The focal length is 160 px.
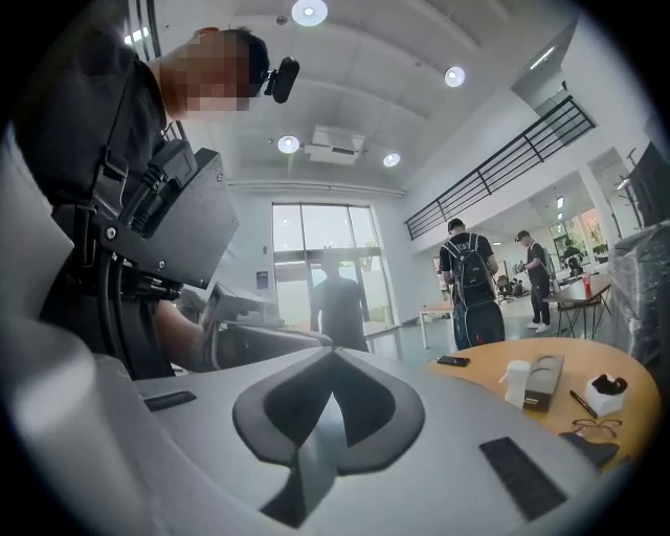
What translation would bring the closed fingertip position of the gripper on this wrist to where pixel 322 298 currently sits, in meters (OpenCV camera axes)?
(-0.133, 0.327, 1.734)

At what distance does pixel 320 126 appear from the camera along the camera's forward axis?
3.818m

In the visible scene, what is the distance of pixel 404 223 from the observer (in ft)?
22.525

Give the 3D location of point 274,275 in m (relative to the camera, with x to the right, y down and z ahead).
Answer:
(-1.940, 0.295, 4.929)

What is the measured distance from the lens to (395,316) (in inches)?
227.18

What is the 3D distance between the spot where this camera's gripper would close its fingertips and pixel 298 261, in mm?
5520

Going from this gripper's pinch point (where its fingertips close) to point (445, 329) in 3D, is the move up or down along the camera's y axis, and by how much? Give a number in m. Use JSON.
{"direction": "down", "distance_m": 1.772}

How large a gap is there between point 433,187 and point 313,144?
15.397ft

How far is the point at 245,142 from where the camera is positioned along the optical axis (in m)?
4.059

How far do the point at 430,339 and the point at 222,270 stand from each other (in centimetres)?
628.8

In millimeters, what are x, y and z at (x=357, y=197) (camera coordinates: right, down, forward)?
(981, -3003, 6477)

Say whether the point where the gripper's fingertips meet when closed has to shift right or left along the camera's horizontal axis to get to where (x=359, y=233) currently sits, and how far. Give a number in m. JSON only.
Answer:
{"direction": "right", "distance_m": 1.045}

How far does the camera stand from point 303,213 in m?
5.961

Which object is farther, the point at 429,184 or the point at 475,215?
the point at 429,184

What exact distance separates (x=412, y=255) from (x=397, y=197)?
9.588ft

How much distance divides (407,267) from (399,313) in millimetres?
1966

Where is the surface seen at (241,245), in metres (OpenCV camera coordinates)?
(-3.056, -0.696, 4.719)

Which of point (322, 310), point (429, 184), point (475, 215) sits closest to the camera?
point (322, 310)

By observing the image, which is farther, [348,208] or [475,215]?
[348,208]

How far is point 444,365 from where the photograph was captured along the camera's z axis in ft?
2.545

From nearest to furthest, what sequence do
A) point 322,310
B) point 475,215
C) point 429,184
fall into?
point 322,310
point 475,215
point 429,184

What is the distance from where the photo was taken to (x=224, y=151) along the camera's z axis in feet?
11.978

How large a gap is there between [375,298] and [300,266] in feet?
10.135

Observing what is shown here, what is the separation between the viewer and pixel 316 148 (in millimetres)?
4375

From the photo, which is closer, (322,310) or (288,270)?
(322,310)

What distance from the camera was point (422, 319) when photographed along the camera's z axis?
10.450 feet

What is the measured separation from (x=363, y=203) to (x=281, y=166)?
379.4 cm
